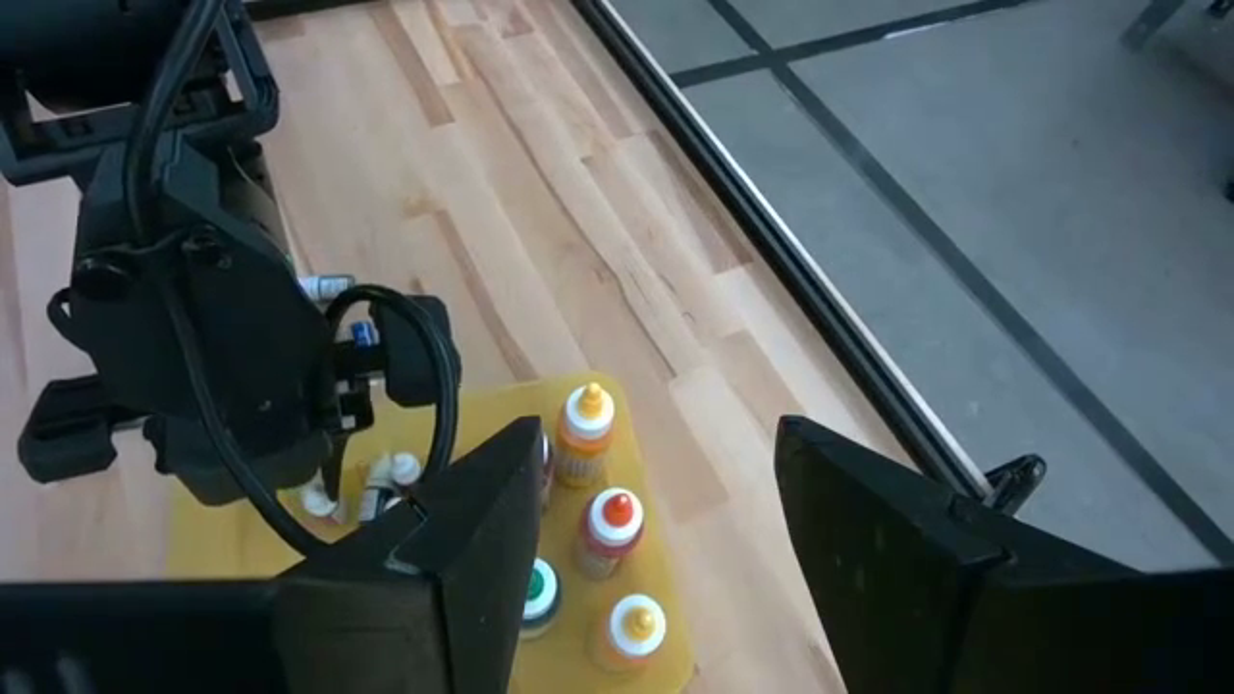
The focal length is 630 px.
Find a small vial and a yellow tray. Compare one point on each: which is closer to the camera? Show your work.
Small vial: at (627, 637), depth ≈ 29.4 cm
Yellow tray: at (224, 546), depth ≈ 38.2 cm
Comparison: 29.4 < 38.2
Closer to the camera: small vial
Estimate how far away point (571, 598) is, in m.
0.39
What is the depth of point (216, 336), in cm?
19.6
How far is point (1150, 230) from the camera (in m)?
1.89
